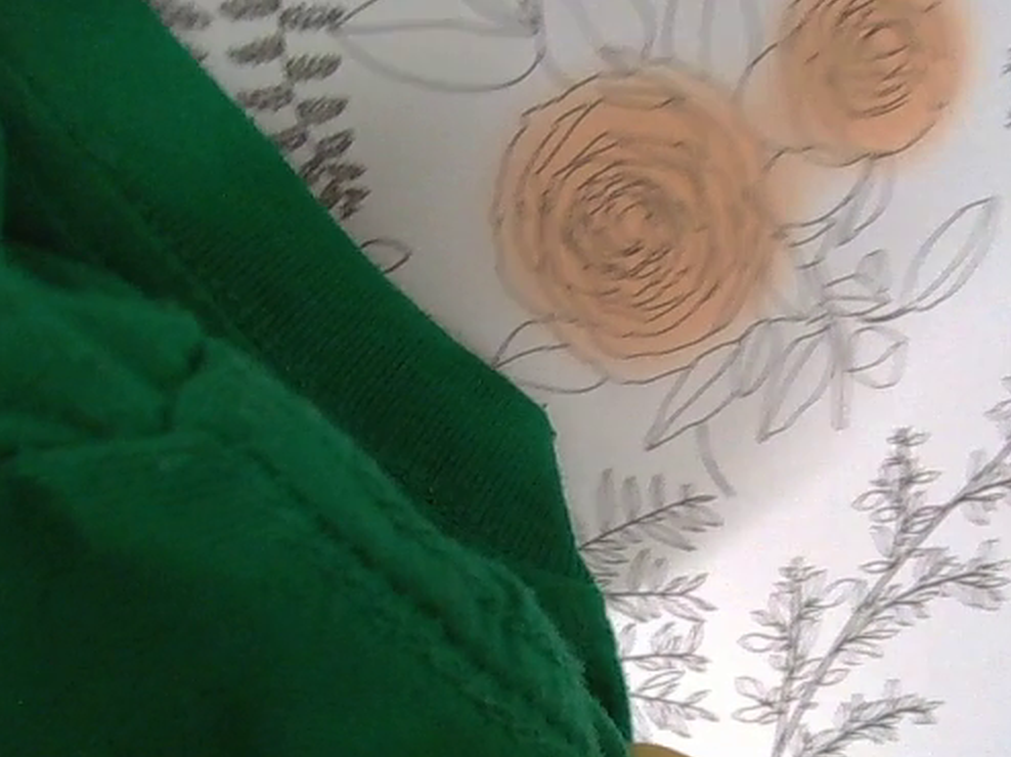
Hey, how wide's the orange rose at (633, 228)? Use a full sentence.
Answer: For the orange rose at (633, 228), the width is 0.038 metres.
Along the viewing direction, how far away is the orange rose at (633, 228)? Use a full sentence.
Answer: The camera's distance to the orange rose at (633, 228) comes out to 0.110 metres.
